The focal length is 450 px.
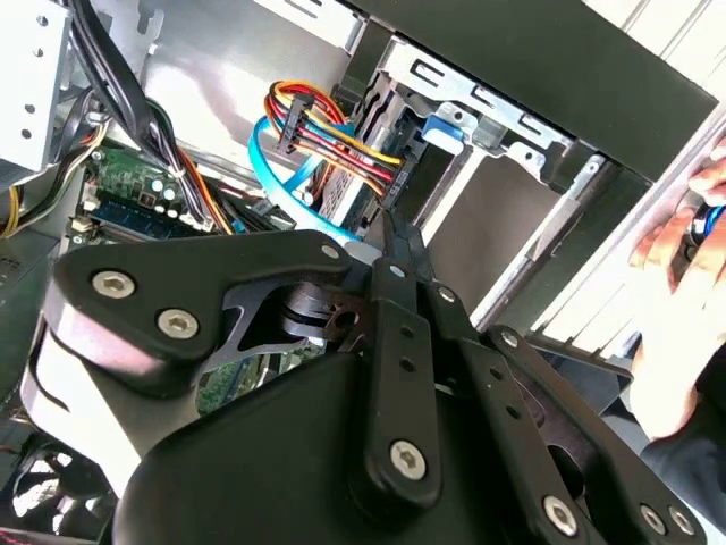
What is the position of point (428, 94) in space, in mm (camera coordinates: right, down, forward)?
(24, -63, 161)

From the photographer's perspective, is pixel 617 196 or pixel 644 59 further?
pixel 617 196

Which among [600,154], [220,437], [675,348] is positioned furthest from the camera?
[675,348]

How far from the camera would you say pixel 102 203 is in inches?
12.50

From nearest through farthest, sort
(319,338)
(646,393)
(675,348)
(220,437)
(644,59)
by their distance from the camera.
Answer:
(220,437) < (319,338) < (644,59) < (675,348) < (646,393)

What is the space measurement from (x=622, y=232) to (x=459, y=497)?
398mm

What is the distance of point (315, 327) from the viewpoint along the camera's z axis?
117 mm

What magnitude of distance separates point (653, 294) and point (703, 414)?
26.6 centimetres

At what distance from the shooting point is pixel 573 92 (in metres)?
0.160

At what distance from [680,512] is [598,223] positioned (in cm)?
12.9

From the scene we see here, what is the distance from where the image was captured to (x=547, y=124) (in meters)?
0.170

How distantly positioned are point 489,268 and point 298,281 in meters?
0.175

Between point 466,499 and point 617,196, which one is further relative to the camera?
point 617,196

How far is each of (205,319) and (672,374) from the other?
1.744ft

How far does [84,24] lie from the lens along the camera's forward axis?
0.174 m

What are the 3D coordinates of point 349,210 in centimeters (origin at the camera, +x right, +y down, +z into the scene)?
(-0.5, -2.7, 20.8)

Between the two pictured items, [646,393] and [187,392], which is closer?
[187,392]

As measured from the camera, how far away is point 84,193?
0.319 metres

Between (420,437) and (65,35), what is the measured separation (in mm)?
172

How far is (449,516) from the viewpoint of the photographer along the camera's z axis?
0.066 meters

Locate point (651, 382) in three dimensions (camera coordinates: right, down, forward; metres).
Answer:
(0.315, 0.122, 0.483)

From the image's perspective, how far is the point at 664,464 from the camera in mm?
584

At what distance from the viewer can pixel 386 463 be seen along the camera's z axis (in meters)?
0.061
